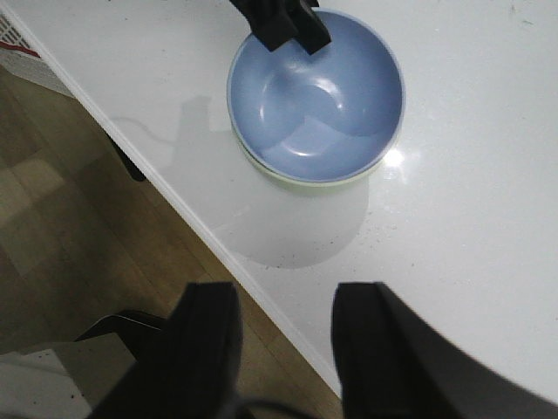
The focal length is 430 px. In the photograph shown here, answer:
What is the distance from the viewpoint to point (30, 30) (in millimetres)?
458

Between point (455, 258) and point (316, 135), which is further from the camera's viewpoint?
point (316, 135)

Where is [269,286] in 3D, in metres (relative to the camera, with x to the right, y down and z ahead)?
(-0.005, 0.070, 0.343)

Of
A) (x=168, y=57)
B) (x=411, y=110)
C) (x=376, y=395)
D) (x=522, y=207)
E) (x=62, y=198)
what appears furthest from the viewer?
(x=62, y=198)

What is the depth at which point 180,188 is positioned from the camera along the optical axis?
0.380 meters

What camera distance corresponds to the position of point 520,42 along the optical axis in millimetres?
440

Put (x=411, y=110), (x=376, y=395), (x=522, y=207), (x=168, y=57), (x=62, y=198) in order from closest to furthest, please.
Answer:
(x=376, y=395)
(x=522, y=207)
(x=411, y=110)
(x=168, y=57)
(x=62, y=198)

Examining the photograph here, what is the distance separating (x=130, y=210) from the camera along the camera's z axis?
1215mm

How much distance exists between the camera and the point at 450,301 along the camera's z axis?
1.098ft

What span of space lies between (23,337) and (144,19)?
95.8cm

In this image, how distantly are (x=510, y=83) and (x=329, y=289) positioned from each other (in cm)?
27.2

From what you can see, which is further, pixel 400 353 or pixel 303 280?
pixel 303 280

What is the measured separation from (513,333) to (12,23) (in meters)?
0.562

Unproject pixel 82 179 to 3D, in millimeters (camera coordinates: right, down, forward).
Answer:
(-564, -58, 1258)

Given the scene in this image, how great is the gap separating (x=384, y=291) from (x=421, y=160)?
30.6 centimetres

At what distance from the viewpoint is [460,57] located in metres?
0.433

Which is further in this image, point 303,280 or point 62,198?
point 62,198

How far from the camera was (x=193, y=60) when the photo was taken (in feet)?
1.434

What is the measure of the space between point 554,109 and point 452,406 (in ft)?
1.403

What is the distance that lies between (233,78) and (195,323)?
26.0cm

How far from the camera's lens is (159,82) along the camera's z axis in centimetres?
42.7

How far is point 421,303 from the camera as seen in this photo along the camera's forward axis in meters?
0.335

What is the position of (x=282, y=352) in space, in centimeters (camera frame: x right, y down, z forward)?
(1.5, 37.4, 105.7)
